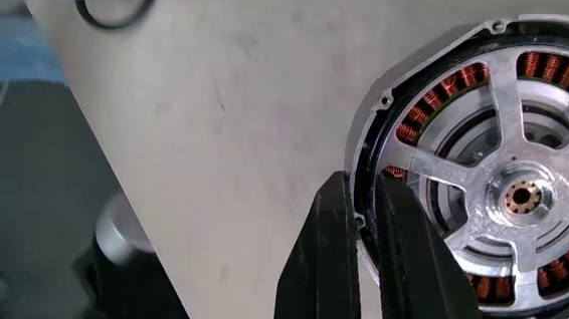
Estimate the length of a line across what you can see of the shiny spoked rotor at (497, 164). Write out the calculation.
Physical size ≈ 7.4 cm
Edges: (497, 22), (497, 317)
Size in pixels = 317 - 22 = 295 px
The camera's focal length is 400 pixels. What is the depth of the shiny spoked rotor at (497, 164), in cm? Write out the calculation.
Depth = focal length · physical size / size in pixels = 400 · 7.4 / 295 = 10.0 cm
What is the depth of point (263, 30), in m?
0.218
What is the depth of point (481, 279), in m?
0.102
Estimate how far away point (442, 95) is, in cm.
9.9
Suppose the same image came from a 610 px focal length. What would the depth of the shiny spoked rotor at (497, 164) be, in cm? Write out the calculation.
Depth = focal length · physical size / size in pixels = 610 · 7.4 / 295 = 15.3 cm
